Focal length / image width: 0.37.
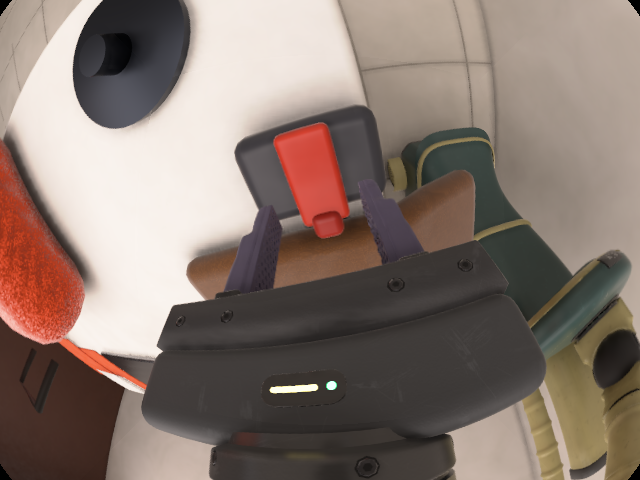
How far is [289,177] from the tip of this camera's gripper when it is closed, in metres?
0.05

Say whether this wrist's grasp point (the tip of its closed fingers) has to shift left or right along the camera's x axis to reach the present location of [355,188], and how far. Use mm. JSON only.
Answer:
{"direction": "right", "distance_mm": 33}

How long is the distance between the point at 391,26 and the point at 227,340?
3.492 feet

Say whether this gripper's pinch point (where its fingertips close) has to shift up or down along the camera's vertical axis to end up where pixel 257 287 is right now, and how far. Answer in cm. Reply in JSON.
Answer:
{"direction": "down", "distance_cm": 4.3}

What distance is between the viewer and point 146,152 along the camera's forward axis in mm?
216

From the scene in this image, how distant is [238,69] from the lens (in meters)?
0.18

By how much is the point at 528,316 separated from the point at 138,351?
3.673ft

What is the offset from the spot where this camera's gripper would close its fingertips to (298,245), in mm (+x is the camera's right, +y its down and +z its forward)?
(-23, 28, 114)

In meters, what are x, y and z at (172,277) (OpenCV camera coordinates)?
(-0.253, 0.064, 0.346)

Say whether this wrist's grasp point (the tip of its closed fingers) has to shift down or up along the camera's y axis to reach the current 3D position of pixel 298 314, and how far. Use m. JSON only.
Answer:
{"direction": "down", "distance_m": 0.042}

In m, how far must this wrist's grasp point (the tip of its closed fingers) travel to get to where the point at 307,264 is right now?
0.13

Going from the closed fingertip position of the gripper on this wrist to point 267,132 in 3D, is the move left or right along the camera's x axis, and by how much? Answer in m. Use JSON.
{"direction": "left", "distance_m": 0.043}

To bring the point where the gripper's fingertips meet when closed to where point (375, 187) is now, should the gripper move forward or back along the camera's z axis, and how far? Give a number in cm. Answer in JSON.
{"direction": "back", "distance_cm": 2.3}

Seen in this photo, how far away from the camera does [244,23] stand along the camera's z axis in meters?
0.15

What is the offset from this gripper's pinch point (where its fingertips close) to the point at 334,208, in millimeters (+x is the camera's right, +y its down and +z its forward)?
(14, -6, 56)

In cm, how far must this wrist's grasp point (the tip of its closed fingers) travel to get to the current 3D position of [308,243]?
11.6

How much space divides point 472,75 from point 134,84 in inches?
46.42

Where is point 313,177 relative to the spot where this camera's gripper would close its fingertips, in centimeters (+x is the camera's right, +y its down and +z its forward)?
(-0.4, -2.9, 3.7)

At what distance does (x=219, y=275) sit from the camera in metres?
0.28

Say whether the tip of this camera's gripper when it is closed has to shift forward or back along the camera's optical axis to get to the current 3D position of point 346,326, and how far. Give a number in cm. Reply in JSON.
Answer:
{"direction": "back", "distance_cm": 9.7}
